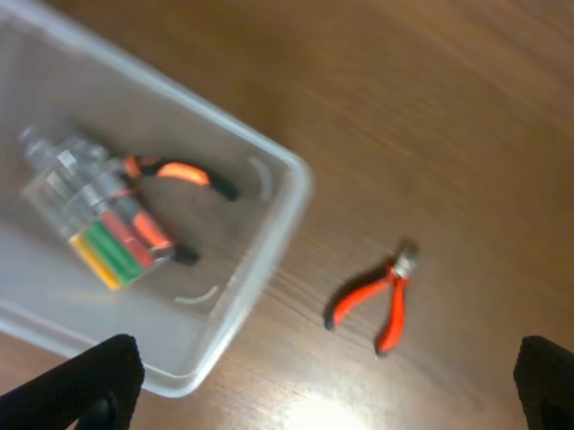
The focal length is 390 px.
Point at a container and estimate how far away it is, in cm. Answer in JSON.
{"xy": [38, 77], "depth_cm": 31.3}
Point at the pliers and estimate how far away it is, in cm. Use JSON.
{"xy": [395, 278], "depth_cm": 36.5}
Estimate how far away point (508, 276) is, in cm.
37.8
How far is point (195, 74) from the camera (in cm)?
32.5
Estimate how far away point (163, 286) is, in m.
0.35
